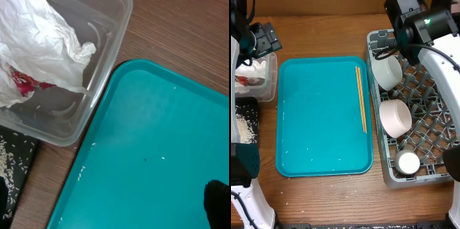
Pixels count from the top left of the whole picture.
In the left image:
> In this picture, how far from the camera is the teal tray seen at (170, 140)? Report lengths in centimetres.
Its depth is about 34.7 centimetres.
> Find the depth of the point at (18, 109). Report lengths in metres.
It's 0.295 metres away.
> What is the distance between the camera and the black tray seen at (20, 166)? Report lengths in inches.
12.6 inches.
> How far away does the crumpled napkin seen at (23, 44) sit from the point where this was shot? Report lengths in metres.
Somewhere near 0.270 metres.
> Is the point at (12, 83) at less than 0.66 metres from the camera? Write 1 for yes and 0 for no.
1
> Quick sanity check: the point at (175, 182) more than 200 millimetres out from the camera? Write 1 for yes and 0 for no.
1
